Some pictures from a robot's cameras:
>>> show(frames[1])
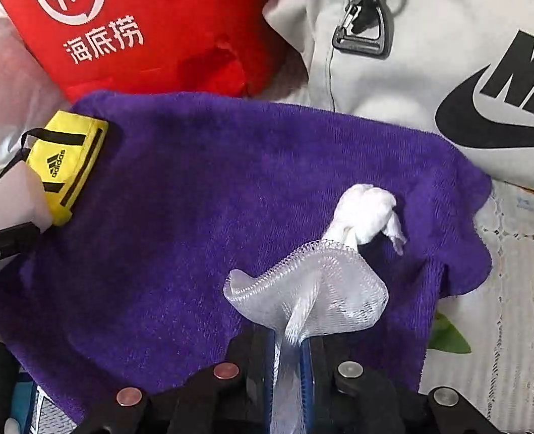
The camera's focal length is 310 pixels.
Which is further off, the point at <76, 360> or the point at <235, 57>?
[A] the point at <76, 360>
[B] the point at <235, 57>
B
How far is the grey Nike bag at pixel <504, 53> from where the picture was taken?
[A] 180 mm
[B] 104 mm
B
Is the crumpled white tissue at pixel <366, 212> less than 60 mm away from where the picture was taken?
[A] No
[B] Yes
A
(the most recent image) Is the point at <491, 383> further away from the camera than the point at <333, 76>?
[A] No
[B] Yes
A
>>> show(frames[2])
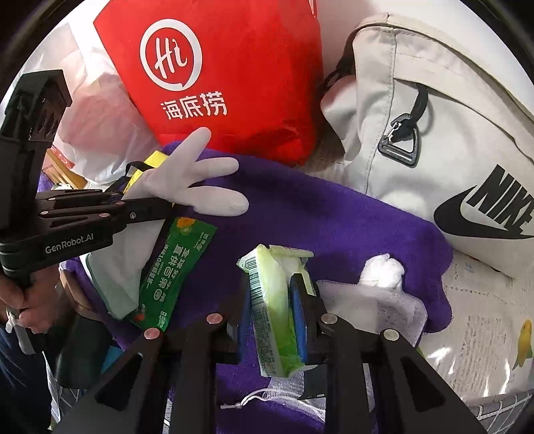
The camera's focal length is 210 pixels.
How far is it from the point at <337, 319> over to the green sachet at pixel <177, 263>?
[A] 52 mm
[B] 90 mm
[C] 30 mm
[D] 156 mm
D
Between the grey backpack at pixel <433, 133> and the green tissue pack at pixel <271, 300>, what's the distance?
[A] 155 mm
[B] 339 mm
A
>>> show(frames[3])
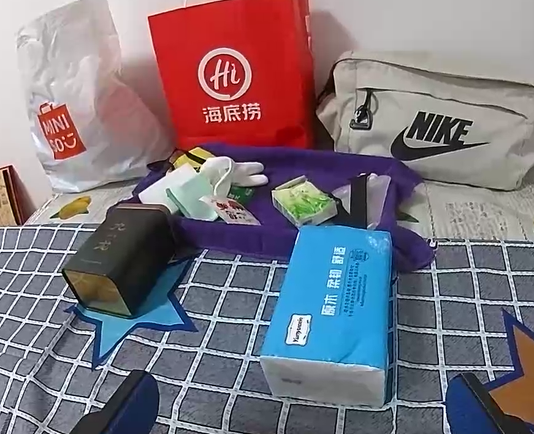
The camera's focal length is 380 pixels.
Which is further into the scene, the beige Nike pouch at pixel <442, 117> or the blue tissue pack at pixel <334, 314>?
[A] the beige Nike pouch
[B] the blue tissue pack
A
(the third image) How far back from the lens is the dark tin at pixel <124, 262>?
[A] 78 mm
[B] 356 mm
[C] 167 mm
B
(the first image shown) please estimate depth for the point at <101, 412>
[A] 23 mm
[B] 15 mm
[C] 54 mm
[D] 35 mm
C
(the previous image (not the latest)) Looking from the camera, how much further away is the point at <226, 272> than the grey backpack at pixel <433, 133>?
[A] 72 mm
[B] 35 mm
A
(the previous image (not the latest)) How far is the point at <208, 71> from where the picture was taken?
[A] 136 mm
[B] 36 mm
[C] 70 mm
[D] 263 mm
A
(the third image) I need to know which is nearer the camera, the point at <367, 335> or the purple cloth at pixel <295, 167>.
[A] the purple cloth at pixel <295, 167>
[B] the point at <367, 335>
B
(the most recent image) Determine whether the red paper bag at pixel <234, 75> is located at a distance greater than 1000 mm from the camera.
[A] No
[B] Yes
A
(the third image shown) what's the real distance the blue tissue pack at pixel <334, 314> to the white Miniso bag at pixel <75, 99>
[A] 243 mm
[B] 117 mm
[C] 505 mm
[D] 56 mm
C
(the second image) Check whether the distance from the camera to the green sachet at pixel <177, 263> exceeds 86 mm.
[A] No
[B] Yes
B
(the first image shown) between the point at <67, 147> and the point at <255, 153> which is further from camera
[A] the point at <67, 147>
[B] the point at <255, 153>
A
